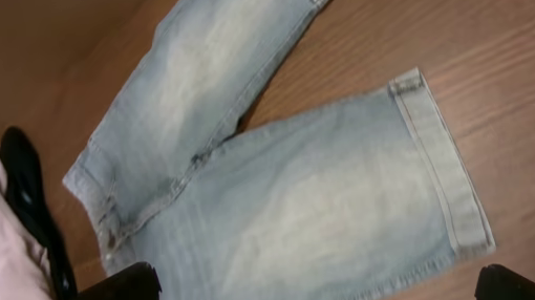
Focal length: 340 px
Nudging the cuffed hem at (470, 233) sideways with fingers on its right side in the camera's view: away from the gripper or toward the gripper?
Toward the gripper
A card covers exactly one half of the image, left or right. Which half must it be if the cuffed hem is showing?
Left
